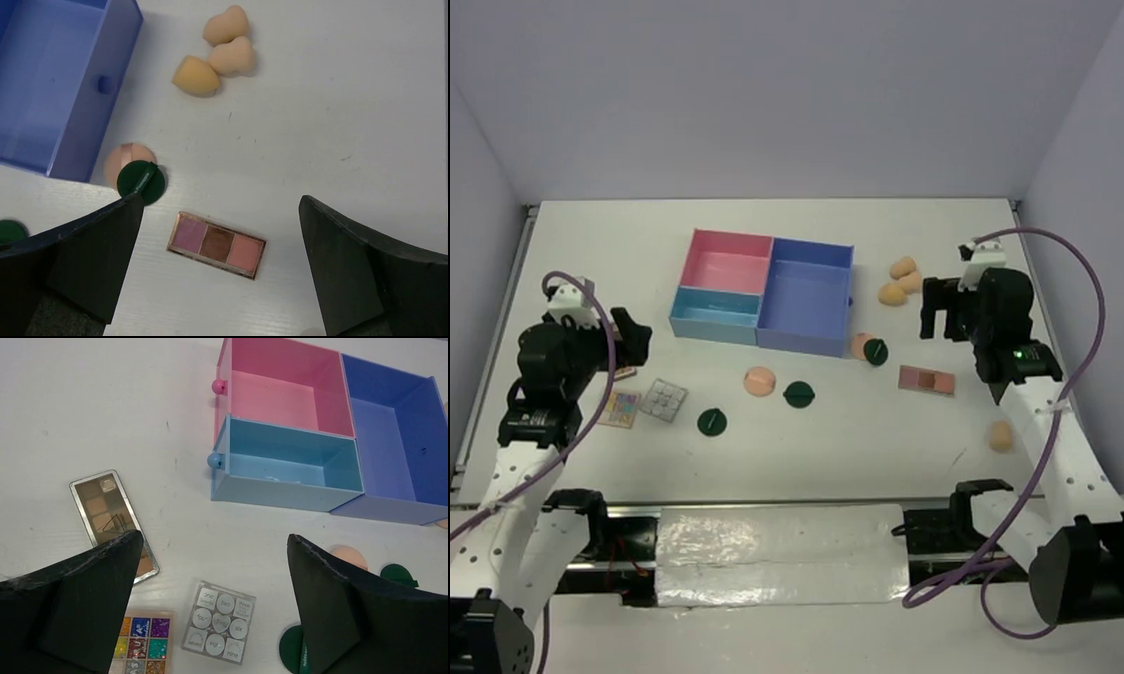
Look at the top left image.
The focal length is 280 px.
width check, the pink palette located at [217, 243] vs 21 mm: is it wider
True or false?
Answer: True.
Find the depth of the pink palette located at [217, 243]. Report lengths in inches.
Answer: About 12.1 in.
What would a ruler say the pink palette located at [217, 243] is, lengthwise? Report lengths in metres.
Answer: About 0.103 m.
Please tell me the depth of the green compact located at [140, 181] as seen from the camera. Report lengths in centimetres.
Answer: About 30.2 cm.
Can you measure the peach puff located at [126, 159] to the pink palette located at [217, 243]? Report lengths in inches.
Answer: About 5.6 in.
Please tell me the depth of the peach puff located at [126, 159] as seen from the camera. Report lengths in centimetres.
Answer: About 31.6 cm.
